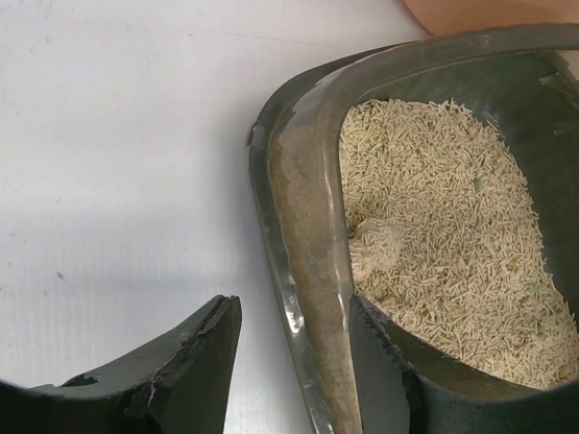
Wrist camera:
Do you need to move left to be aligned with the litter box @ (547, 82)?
No.

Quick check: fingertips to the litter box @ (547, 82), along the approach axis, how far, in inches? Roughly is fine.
~8 inches.

